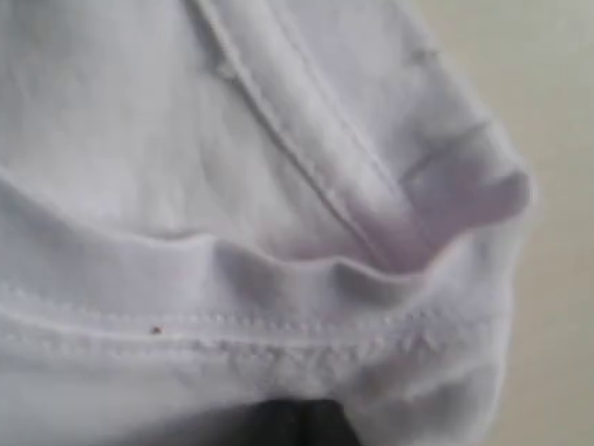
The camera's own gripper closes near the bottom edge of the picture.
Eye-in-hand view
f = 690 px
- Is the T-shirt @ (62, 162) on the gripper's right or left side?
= left
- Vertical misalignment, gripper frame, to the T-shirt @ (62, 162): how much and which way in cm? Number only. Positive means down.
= -5.1
